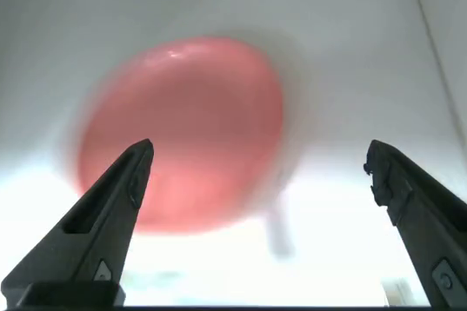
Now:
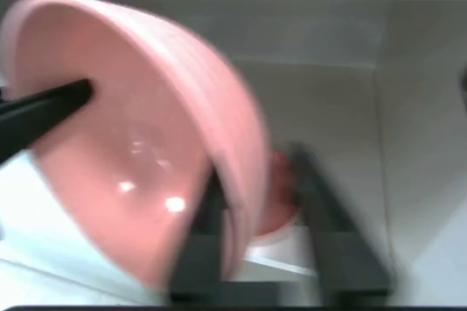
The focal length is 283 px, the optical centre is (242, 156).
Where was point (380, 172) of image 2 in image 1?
[428, 56]
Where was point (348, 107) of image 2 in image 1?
out of view
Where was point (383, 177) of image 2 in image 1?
[436, 66]
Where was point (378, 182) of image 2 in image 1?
[428, 79]
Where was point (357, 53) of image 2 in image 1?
out of view
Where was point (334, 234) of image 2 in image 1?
on the gripper
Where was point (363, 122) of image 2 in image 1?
out of view
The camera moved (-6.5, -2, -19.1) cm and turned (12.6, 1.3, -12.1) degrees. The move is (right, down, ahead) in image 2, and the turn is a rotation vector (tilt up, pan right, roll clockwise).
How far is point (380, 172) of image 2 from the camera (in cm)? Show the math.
In image 1: (428, 56)
Lens distortion: small
Without the rotation = (428, 56) rotated by (-12.6, -1.3, 12.1) degrees = (422, 160)
Shift in x = 422 − 380 = 42 px
Pixels from centre = 422 − 242 = 180 px
Depth = (focal length × move right − pixels from centre × move ahead) / shift = (283 × (-6.5) − 180 × (-19.1)) / 42 = (-1839.5 − (-3438)) / 42 = 1598.5 / 42 = 38.1 cm
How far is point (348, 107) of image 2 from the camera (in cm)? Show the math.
In image 1: out of view, so can't triangulate
Estimated depth ≈ 47.0 cm
